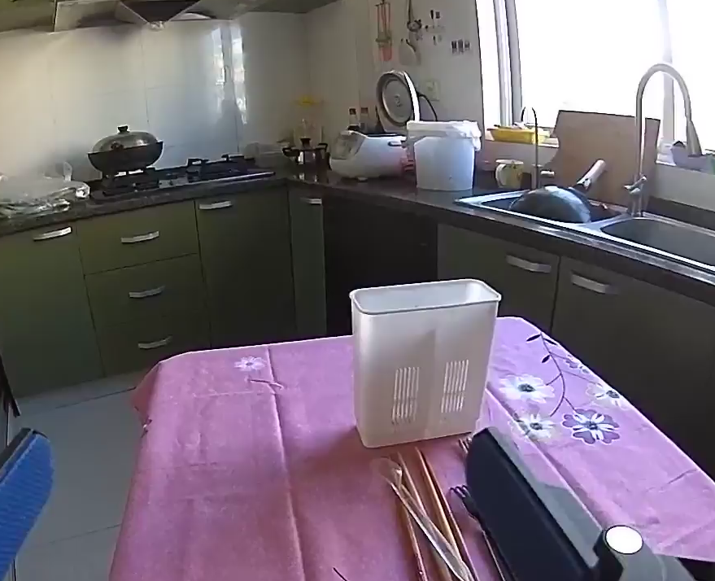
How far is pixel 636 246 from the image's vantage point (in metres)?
0.944

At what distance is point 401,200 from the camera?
1464 mm

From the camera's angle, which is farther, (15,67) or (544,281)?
(15,67)

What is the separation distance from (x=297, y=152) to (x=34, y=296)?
1334mm

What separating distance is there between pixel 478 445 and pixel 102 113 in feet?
7.898

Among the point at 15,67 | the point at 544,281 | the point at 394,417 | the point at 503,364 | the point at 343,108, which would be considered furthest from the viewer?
the point at 343,108

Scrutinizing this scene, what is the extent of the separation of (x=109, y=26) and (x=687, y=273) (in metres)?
2.404

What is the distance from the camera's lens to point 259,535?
0.393 metres

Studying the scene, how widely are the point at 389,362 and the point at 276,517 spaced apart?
0.179 metres

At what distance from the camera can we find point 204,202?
1.874 meters

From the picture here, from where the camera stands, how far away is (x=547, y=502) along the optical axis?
0.286 feet

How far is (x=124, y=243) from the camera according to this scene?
173.5 centimetres

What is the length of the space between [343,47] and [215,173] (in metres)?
0.922

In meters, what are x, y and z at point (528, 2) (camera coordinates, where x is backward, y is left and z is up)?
(-1.639, -0.717, 1.097)

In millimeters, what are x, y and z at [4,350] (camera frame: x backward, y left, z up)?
(-1560, 1336, -233)

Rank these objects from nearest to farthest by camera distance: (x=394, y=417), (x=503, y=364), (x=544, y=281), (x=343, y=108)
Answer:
(x=394, y=417)
(x=503, y=364)
(x=544, y=281)
(x=343, y=108)

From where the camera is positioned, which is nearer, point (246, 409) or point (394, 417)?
point (394, 417)

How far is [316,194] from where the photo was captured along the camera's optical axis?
1873 mm

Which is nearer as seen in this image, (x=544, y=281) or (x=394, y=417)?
(x=394, y=417)

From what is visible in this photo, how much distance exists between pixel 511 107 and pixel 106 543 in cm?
207.1

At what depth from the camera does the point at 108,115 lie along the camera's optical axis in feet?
6.669

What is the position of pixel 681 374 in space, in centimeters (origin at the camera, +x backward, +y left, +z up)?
(-82.4, -64.7, -15.7)

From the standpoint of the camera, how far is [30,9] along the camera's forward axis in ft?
4.668
